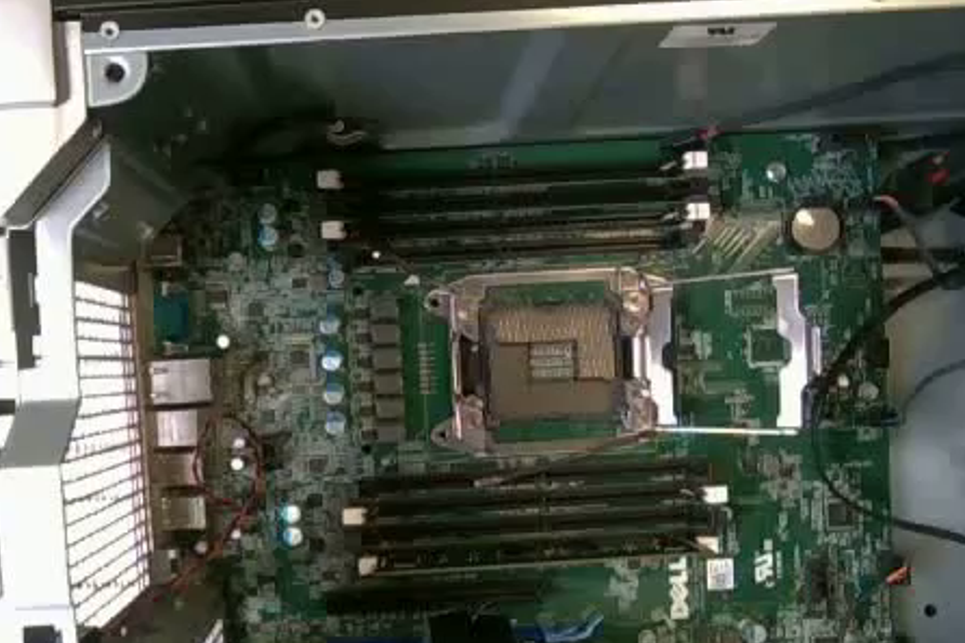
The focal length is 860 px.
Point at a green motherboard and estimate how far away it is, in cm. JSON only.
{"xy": [325, 345], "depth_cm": 35.8}
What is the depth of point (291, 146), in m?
0.340
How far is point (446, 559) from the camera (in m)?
0.357
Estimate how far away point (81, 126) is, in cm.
20.8
